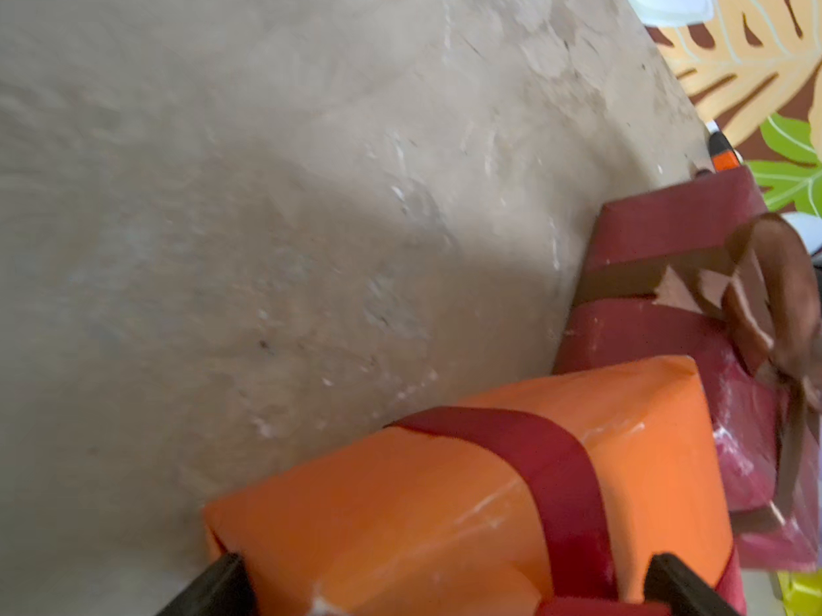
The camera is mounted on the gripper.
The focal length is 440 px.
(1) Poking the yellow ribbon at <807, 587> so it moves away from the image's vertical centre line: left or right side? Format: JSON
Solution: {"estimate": "left"}
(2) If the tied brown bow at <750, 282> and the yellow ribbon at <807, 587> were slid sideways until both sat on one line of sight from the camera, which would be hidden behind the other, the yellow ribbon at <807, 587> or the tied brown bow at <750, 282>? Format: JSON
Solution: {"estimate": "the yellow ribbon"}
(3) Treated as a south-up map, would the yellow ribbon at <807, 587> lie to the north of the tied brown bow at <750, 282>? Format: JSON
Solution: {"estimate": "yes"}
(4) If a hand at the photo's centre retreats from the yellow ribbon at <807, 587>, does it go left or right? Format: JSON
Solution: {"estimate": "left"}
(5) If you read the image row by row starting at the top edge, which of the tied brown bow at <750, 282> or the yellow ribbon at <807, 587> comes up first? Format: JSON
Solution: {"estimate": "the tied brown bow"}
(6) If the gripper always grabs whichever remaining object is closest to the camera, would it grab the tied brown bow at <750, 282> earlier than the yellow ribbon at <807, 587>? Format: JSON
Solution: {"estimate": "yes"}
